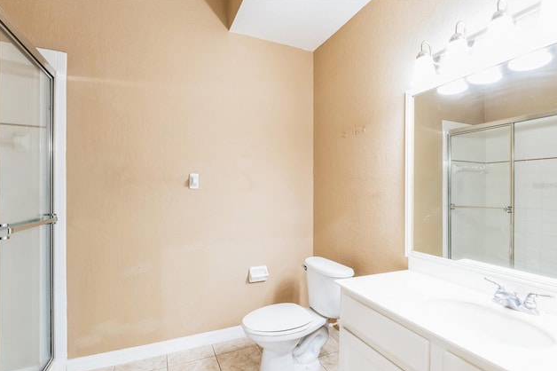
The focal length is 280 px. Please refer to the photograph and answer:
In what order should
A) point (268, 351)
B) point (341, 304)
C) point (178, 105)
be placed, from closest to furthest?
point (341, 304) < point (268, 351) < point (178, 105)

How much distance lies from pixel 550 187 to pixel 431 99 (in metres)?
0.67

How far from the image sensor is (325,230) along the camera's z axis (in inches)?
89.3

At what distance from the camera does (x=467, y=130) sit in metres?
1.29

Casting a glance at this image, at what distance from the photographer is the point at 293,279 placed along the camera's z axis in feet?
7.85

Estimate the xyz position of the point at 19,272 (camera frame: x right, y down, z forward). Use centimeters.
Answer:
(-134, 45, 144)

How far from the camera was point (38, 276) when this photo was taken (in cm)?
162

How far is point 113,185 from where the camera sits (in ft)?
6.12

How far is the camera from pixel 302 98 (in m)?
2.44

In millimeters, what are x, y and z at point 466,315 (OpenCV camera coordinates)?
(739, 512, 1083)

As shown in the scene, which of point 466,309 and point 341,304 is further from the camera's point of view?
point 341,304

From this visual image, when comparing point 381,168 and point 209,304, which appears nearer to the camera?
point 381,168

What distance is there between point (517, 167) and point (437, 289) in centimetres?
60

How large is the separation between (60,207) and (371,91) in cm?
210

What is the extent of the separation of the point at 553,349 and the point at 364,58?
170 centimetres

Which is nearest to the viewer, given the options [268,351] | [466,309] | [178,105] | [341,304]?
[466,309]

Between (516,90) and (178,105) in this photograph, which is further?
(178,105)

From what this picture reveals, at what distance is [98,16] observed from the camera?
183 centimetres

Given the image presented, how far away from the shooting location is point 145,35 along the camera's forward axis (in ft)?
6.39

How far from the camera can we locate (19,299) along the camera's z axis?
4.68 ft

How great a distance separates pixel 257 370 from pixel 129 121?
1.87 meters

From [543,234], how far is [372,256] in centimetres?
89

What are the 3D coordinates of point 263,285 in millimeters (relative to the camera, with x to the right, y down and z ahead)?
(-121, 824, 2282)
